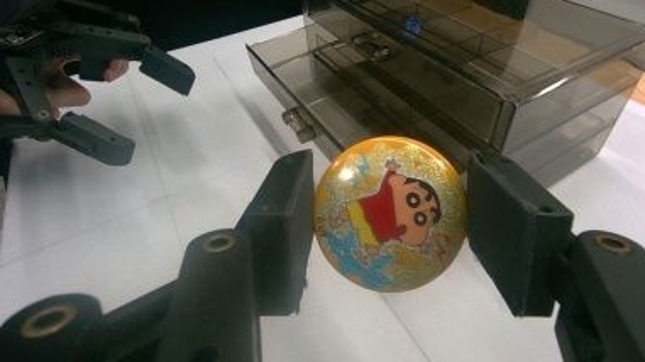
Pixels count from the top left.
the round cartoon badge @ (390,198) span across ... 3.7cm
